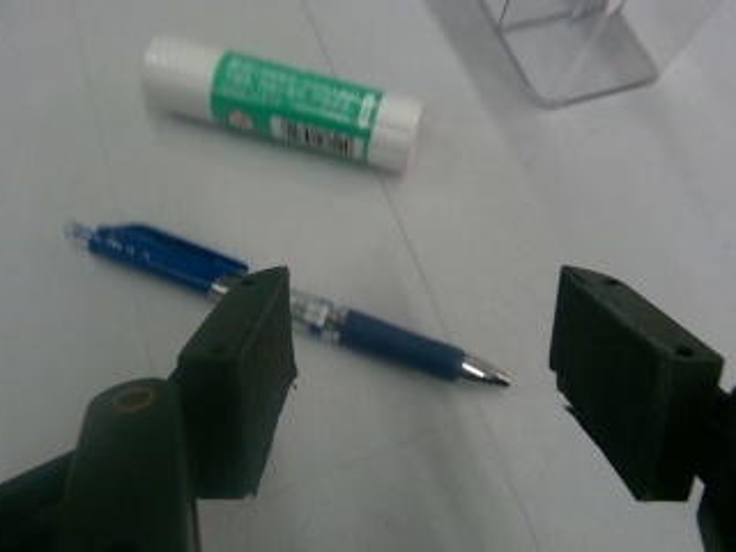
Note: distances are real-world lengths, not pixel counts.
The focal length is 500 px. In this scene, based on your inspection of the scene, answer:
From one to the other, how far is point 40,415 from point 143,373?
32mm

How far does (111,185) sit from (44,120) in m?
0.039

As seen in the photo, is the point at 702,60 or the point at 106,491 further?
the point at 702,60

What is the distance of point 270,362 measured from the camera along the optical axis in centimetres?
8.4

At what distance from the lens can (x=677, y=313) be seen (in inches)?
6.73

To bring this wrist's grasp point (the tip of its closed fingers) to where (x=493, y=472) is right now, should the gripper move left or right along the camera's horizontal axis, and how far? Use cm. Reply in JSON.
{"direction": "right", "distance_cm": 2.7}

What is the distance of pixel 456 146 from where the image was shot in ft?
0.625

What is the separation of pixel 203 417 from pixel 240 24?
0.188 m

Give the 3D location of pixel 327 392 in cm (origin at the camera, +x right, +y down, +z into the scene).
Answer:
(-1.3, 3.7, 15.8)

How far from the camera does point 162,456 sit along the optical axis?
0.056 metres

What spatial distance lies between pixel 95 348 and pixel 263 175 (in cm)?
8.0

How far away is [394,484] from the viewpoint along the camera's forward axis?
149 mm

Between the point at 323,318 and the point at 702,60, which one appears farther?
the point at 702,60

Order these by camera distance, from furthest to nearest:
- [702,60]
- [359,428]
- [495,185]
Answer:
[702,60] → [495,185] → [359,428]

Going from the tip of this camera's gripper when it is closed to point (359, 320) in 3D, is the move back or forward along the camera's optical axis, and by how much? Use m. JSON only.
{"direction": "forward", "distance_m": 0.045}

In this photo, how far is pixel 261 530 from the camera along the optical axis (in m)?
0.144

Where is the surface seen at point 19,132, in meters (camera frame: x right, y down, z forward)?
(-0.128, -0.053, 0.185)

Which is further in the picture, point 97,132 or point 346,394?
point 97,132

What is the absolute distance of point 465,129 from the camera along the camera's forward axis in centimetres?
19.3

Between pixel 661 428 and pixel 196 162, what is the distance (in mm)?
167

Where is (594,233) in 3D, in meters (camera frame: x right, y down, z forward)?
(0.083, -0.016, 0.180)

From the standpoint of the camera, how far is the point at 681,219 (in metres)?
0.184

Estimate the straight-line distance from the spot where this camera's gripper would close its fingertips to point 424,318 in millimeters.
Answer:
56

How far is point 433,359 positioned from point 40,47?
19.5cm

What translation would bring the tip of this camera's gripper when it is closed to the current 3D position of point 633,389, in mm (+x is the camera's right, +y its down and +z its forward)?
(29, 11, -37)

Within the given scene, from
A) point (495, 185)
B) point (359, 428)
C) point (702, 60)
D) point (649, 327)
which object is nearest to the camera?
point (649, 327)

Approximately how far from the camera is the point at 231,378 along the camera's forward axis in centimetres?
6.8
